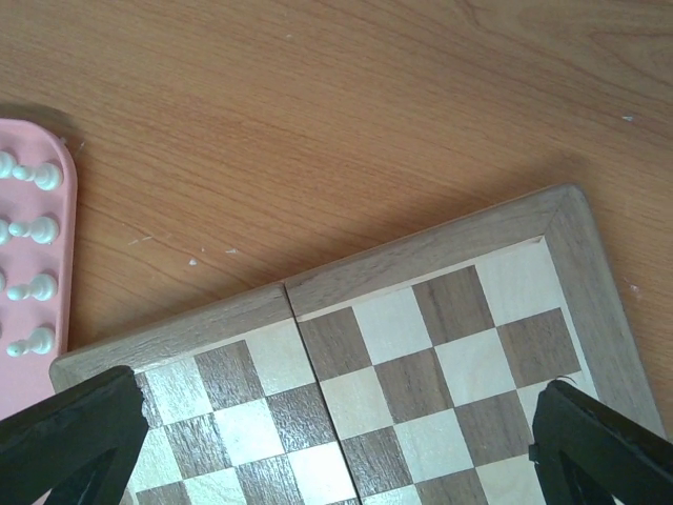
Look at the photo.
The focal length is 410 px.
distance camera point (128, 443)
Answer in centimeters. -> Approximately 8.7 centimeters.
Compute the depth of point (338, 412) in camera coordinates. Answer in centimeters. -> Roughly 20.1 centimeters.
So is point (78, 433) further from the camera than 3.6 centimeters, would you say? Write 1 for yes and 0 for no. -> 1
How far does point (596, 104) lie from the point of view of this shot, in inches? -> About 7.9 inches.
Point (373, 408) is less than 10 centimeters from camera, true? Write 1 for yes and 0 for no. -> 0
